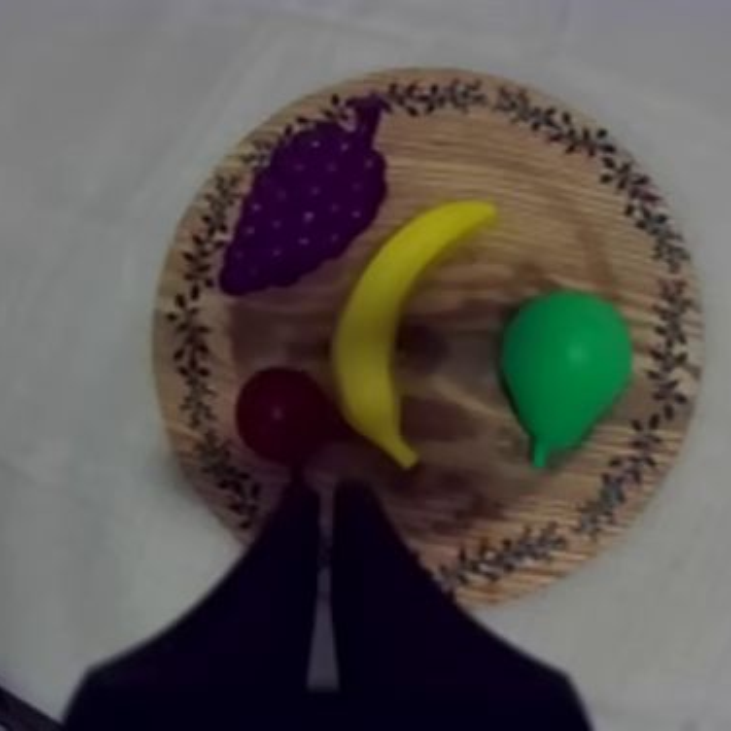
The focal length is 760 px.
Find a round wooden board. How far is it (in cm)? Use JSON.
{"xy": [502, 523], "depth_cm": 39.1}
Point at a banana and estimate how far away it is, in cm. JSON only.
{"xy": [448, 222], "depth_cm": 38.9}
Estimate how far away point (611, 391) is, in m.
0.357
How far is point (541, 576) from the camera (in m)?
0.381
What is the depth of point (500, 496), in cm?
39.5
